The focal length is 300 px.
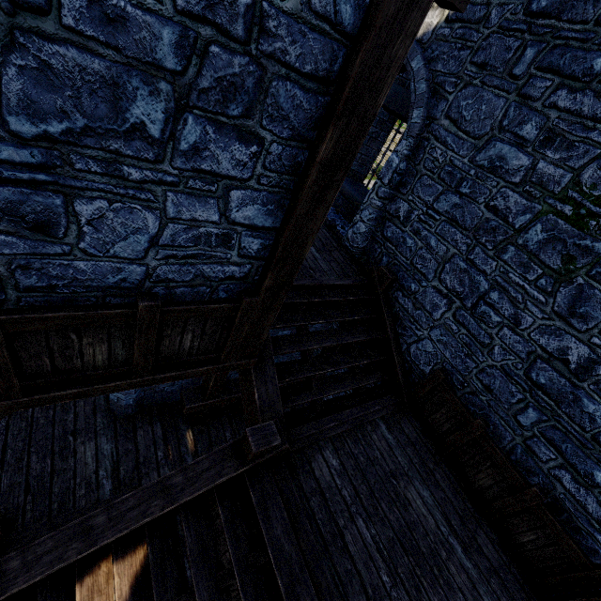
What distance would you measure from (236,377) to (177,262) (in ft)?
15.9

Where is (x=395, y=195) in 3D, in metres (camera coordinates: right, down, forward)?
(1.89, -2.08, 5.97)

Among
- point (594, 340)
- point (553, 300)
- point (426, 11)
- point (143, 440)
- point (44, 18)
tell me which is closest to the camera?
point (44, 18)

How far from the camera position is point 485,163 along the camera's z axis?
4625 mm

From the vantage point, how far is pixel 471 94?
473 centimetres

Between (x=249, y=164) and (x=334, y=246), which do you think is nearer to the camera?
(x=249, y=164)

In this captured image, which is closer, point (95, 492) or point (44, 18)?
point (44, 18)

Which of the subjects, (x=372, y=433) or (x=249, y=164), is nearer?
(x=249, y=164)

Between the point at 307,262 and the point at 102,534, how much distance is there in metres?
4.84

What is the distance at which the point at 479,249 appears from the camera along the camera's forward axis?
4.74m

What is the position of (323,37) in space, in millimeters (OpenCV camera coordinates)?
(137, -1564, 1784)

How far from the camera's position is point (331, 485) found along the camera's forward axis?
412 cm

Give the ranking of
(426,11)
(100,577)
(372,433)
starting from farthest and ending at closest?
(372,433)
(100,577)
(426,11)

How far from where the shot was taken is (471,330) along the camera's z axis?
16.0ft

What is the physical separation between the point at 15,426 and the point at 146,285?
18.5 ft

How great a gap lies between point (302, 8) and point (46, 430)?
7538 millimetres

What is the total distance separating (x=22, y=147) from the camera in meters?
1.56

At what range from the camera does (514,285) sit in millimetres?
4375

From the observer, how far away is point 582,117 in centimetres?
371

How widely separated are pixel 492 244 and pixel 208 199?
170 inches

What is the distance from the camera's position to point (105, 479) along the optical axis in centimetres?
555

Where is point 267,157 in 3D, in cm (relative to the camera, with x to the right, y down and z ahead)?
(-24, -103, 217)

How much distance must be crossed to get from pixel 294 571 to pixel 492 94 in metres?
6.80
